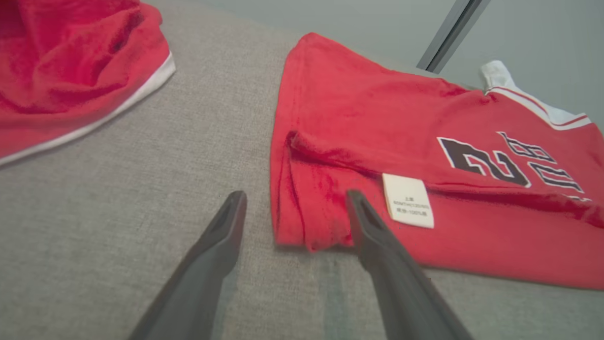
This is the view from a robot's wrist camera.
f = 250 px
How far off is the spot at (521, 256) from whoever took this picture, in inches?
Around 5.6 in
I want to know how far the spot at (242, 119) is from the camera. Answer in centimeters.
Around 16.9 cm
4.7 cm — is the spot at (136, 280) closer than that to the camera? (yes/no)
No
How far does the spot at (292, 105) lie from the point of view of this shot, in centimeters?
Around 18.7 cm
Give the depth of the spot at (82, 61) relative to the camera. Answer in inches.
Around 5.6 in
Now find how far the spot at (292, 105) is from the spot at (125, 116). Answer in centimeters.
Around 10.7 cm
